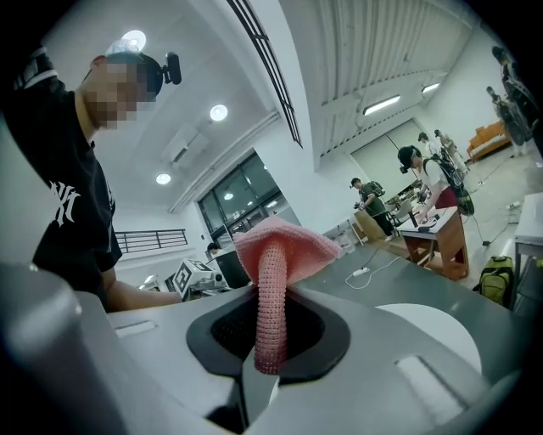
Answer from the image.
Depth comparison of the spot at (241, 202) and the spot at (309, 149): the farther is the spot at (241, 202).
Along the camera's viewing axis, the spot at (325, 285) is 2.06 m out.
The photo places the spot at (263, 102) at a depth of 3.19 m.
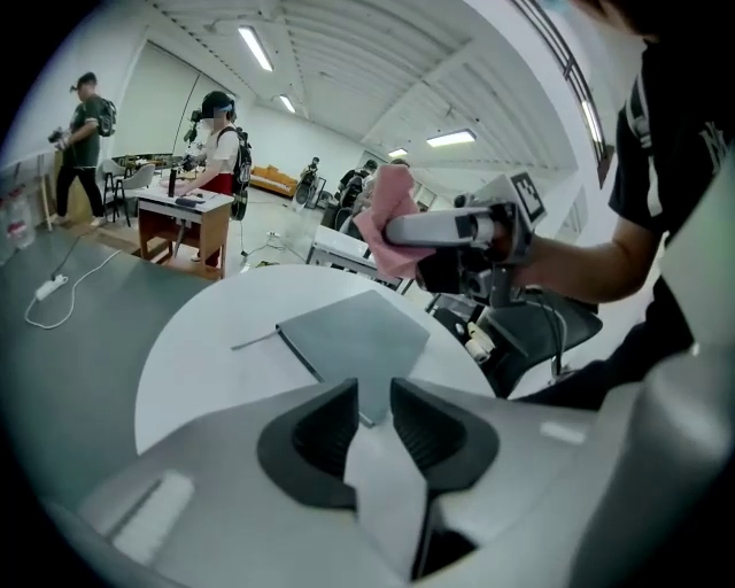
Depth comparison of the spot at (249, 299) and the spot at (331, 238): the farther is the spot at (331, 238).
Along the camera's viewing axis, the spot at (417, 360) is 0.27 m out.
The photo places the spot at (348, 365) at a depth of 0.20 m.
